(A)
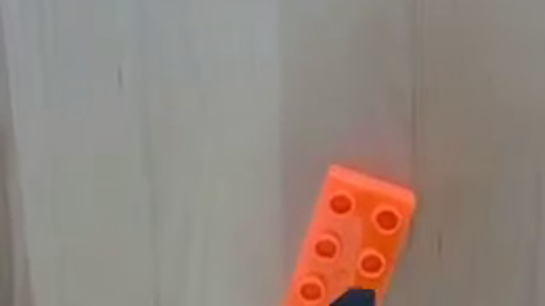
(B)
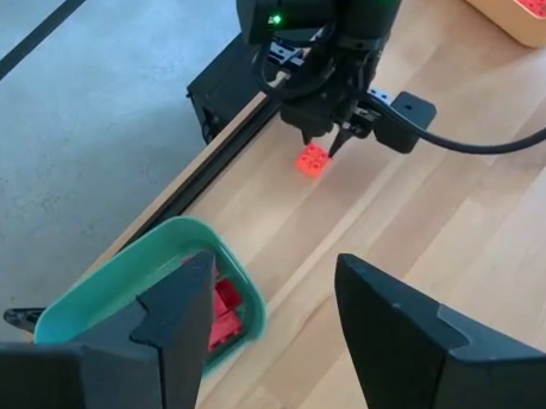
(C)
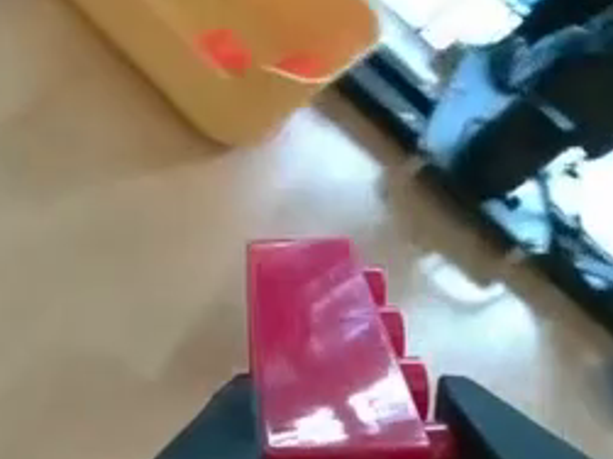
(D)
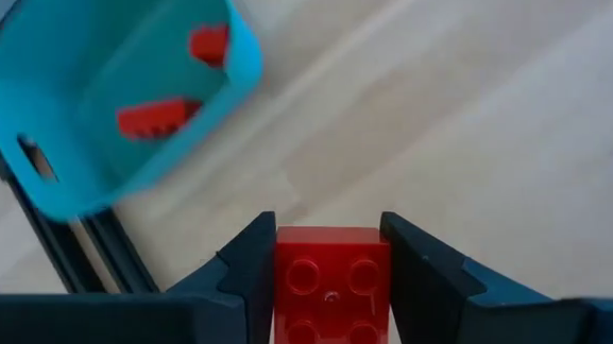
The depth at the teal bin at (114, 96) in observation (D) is 12.7 in.
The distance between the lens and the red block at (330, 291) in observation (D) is 3.5 in.
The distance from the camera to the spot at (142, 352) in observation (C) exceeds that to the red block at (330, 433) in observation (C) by 11.2 in.
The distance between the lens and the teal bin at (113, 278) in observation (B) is 15.6 in.
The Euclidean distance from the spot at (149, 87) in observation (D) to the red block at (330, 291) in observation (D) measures 11.4 in.
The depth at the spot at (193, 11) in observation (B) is 62.5 in.
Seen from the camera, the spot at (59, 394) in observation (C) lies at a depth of 13.5 in.
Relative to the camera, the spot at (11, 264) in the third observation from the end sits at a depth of 49.4 in.
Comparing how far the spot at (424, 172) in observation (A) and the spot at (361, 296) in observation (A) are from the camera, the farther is the spot at (424, 172) in observation (A).
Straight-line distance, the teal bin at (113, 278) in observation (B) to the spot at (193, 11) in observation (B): 58.9 in.
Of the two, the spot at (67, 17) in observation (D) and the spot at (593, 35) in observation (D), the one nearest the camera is the spot at (593, 35) in observation (D).
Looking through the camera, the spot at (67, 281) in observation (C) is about 14.8 in away.
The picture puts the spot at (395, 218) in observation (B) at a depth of 18.5 in.
